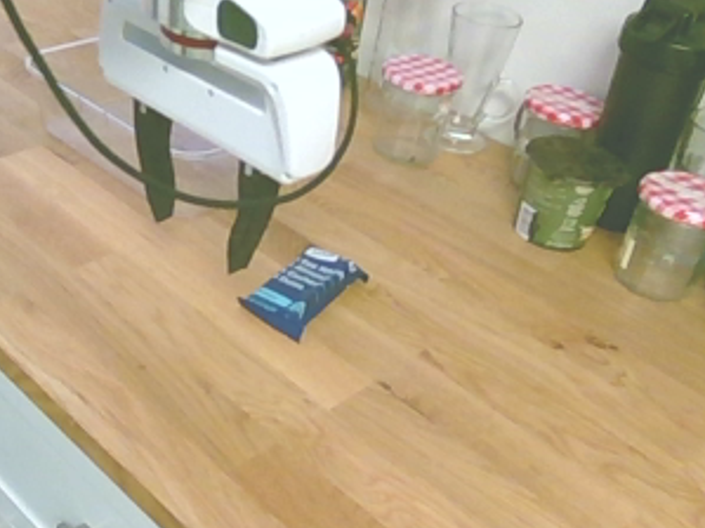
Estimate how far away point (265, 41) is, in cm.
50.5
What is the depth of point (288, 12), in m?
0.511
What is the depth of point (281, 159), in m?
0.551
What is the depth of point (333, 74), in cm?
53.9
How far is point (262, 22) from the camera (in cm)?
50.4
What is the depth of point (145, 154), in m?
0.671
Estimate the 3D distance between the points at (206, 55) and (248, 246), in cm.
13.5
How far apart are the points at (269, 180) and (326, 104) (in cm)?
7.6
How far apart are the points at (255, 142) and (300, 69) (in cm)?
5.8
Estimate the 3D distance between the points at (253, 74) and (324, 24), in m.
0.050
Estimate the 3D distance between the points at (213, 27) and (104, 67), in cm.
15.0
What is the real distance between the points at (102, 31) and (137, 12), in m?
0.047
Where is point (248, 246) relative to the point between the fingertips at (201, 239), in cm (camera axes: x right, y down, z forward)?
3.4, 0.8, -4.2
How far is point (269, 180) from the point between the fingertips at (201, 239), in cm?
9.7
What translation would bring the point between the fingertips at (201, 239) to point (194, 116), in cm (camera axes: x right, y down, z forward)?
-0.2, -7.3, -8.1
